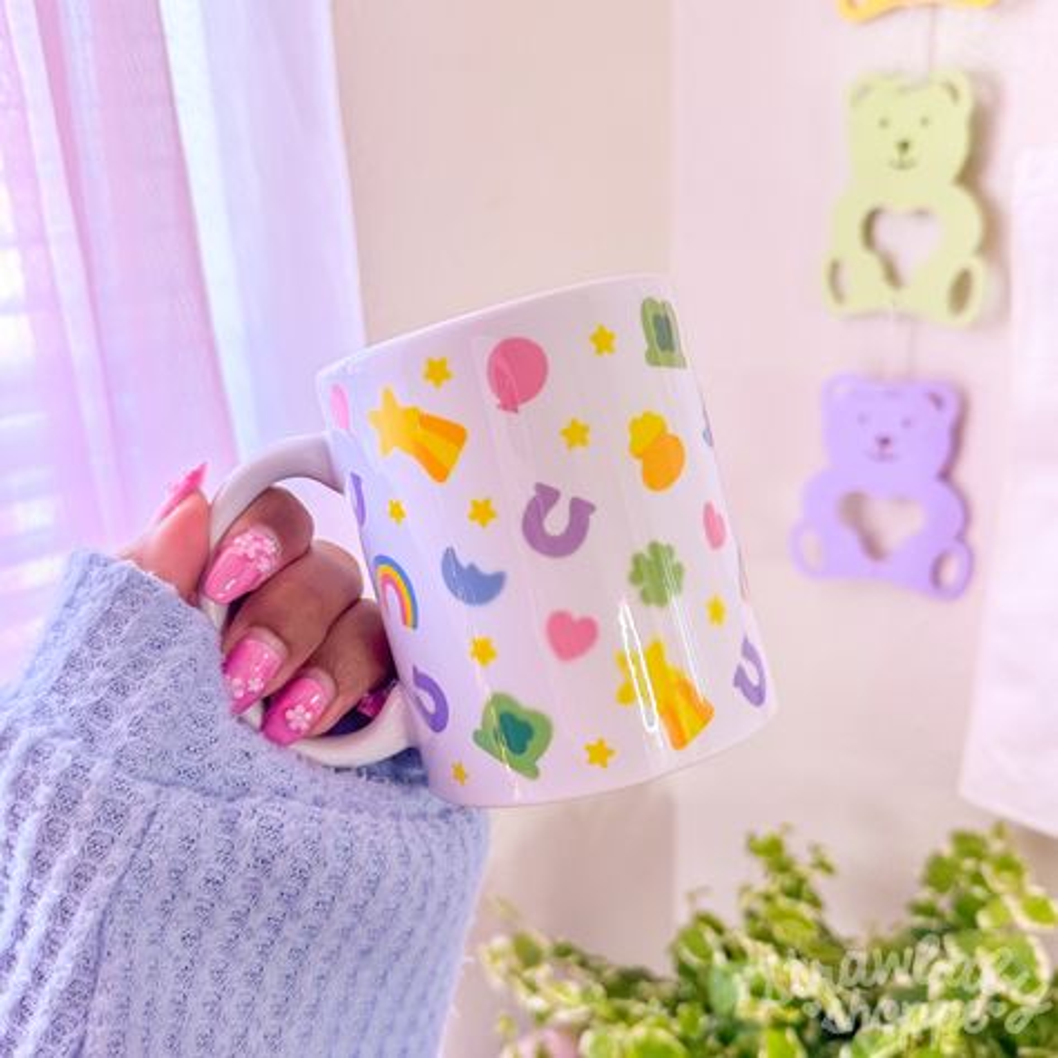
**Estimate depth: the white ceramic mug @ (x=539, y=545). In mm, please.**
341mm

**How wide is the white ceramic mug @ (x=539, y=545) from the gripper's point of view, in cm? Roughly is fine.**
10cm

